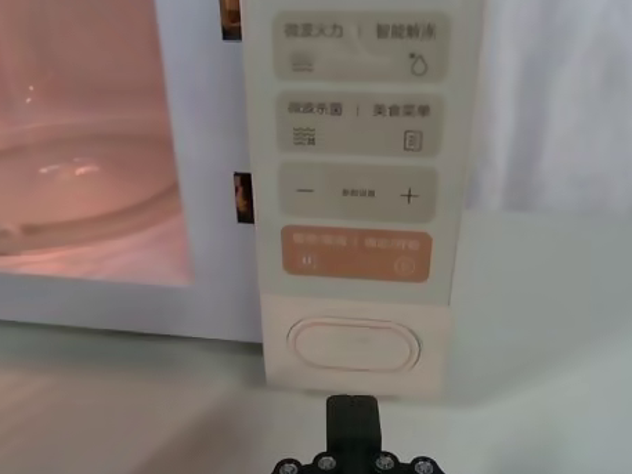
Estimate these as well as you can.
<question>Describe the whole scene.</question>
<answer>A pale microwave stands on a light surface with its door open, showing a warmly lit, pinkish interior on the left. Its control panel has grey-beige keys with Chinese labels, an orange key below them and a pill-shaped button at the bottom. A dark gripper part with screws pokes in at the bottom edge, and a whitish, curtain-like backdrop is at the upper right.</answer>
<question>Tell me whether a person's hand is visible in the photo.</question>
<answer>No, there is no person's hand in view.</answer>
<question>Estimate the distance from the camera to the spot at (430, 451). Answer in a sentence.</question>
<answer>The estimated depth of the spot at (430, 451) from the camera is 24 cm.</answer>
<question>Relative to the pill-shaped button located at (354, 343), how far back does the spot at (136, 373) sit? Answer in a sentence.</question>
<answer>Seen from the camera, the spot at (136, 373) lies further off than the pill-shaped button located at (354, 343) by about 4 cm.</answer>
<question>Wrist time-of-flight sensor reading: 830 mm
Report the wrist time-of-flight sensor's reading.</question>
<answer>The wrist time-of-flight sensor reads 830 mm.</answer>
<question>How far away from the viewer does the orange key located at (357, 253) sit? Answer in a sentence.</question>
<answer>The orange key located at (357, 253) appears at a camera distance of 22 cm.</answer>
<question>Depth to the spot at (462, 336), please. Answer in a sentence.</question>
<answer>From the look of it, the spot at (462, 336) is 31 cm from the camera.</answer>
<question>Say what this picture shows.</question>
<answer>It shows a close view of a pale microwave's control panel, with its door open on the left and part of a black gripper at the bottom.</answer>
